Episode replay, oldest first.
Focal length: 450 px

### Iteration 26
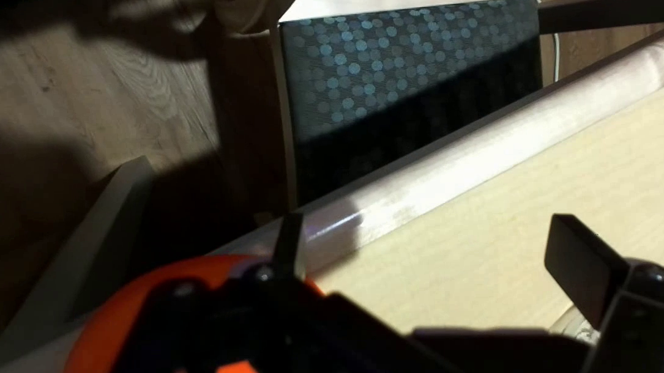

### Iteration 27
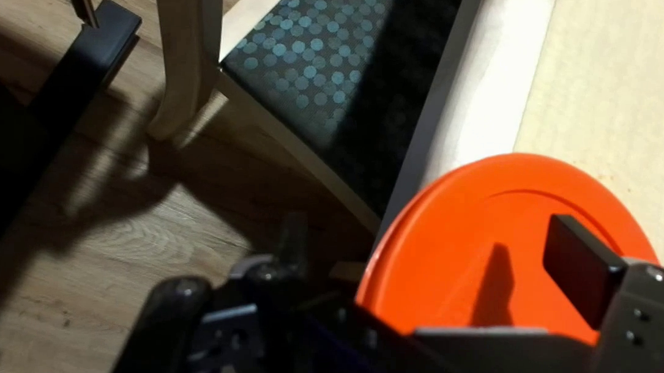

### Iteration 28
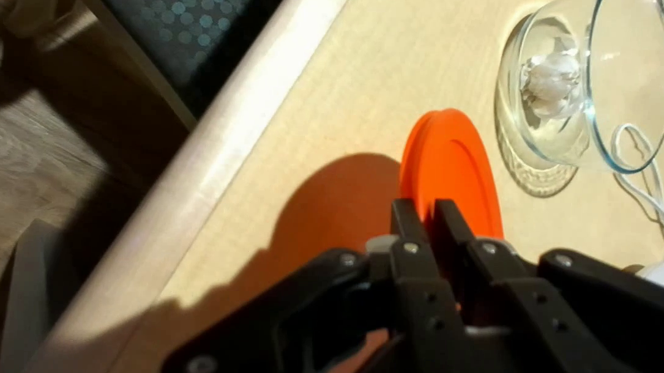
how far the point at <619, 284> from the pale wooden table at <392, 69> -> In the real scene, the point at <619, 284> and the pale wooden table at <392, 69> are separated by 212 millimetres, point to point.
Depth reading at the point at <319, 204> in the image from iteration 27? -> Measured from the camera, the point at <319, 204> in the image from iteration 27 is 1033 millimetres away.
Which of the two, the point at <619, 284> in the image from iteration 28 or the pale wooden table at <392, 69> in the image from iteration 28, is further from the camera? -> Comparing the pale wooden table at <392, 69> in the image from iteration 28 and the point at <619, 284> in the image from iteration 28, the more distant object is the pale wooden table at <392, 69> in the image from iteration 28.
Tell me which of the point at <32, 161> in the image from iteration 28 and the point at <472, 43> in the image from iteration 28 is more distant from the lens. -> Of the point at <32, 161> in the image from iteration 28 and the point at <472, 43> in the image from iteration 28, the more remote from the camera is the point at <32, 161> in the image from iteration 28.
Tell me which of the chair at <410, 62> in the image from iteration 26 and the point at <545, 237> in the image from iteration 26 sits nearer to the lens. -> The nearer to the camera, of the chair at <410, 62> in the image from iteration 26 and the point at <545, 237> in the image from iteration 26, is the point at <545, 237> in the image from iteration 26.
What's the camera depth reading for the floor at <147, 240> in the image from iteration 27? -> The floor at <147, 240> in the image from iteration 27 appears at a camera distance of 892 millimetres.
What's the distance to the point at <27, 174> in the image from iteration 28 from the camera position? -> Along the camera's viewing axis, the point at <27, 174> in the image from iteration 28 is 871 millimetres out.
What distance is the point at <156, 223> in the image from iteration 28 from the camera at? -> The point at <156, 223> in the image from iteration 28 appears at a camera distance of 214 millimetres.
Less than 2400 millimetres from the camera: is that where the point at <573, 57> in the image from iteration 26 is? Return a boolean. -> True
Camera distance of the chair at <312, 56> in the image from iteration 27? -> The distance from the camera to the chair at <312, 56> in the image from iteration 27 comes out to 518 millimetres.
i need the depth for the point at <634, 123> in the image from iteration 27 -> The point at <634, 123> in the image from iteration 27 appears at a camera distance of 224 millimetres.
